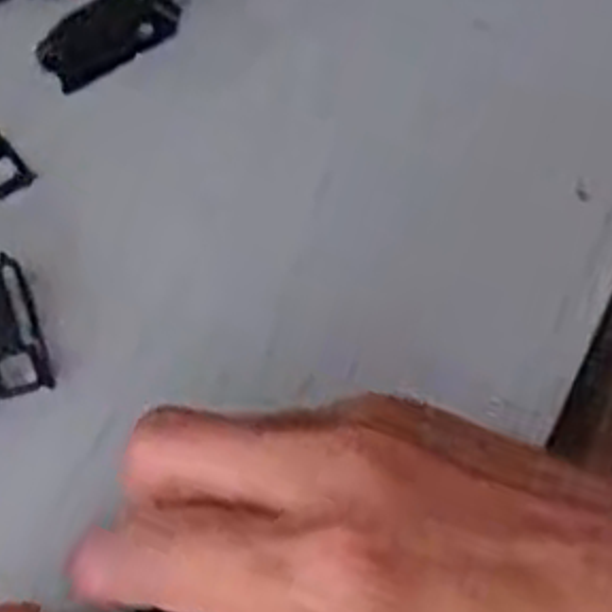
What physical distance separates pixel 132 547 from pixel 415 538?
0.06 metres

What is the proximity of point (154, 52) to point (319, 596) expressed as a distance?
200mm

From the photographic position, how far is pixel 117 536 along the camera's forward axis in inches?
12.27

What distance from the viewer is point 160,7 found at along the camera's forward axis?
0.42 metres

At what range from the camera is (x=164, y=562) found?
30.1 centimetres

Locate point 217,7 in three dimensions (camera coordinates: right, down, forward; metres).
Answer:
(-0.027, -0.091, 0.432)

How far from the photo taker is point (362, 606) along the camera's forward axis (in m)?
0.28

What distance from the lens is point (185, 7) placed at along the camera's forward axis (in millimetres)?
428

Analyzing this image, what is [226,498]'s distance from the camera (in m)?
0.30

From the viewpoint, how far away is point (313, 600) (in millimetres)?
284

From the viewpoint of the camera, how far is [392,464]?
0.969 feet

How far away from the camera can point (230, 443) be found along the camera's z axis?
30.6 cm

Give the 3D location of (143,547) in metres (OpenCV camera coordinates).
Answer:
(-0.034, 0.051, 0.305)

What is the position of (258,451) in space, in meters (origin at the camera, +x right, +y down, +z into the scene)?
(-0.010, 0.030, 0.304)
